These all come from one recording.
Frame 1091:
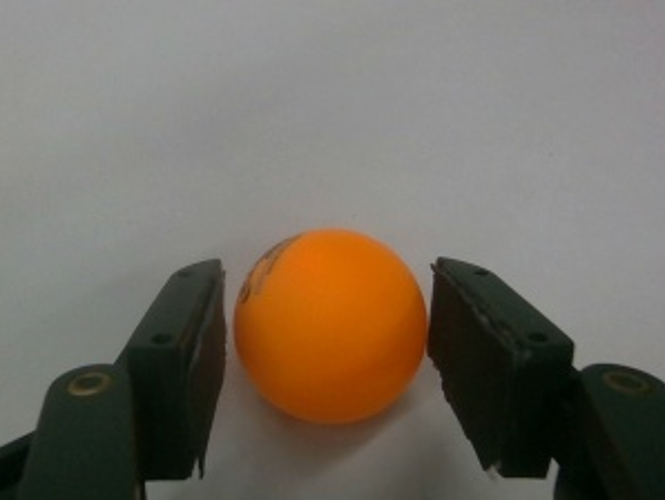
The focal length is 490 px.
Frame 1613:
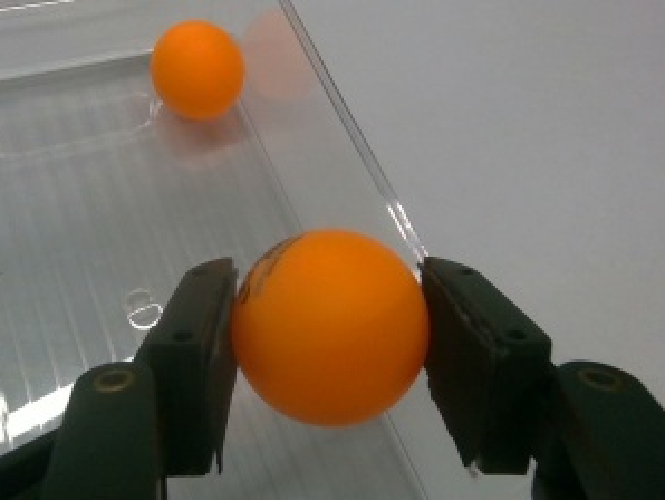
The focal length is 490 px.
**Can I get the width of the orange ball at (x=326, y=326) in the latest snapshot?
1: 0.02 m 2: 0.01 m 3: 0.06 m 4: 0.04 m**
4

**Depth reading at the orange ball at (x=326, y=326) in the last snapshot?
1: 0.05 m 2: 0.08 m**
2

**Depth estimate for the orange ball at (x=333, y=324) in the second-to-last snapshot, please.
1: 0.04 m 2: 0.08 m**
2

